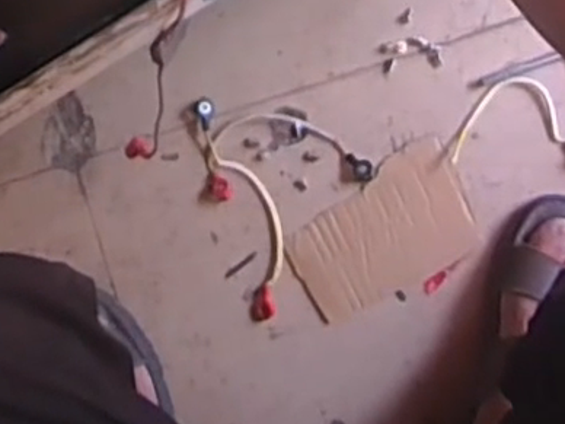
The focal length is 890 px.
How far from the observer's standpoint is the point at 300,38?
0.804m

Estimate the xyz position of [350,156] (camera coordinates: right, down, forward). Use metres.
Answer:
(0.061, -0.051, 0.802)

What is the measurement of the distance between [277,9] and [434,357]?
0.346 meters

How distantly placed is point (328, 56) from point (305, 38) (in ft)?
0.088

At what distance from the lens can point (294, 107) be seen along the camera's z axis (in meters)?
0.804

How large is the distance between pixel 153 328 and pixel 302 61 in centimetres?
27.7

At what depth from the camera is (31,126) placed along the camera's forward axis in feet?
2.648

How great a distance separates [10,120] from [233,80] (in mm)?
315

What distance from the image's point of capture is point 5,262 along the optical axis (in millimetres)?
407

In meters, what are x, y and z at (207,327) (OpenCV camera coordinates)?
(-0.068, 0.103, 0.817)

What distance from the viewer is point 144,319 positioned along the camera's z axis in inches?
31.95

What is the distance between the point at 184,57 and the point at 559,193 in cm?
35.9

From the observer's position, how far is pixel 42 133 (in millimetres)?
809

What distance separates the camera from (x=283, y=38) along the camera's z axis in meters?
0.804

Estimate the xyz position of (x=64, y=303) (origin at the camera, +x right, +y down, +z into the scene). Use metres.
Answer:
(-0.106, 0.044, 0.434)

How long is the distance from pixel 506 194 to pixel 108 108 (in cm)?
37.2

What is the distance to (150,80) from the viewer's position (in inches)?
31.54

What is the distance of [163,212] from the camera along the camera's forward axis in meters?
0.807
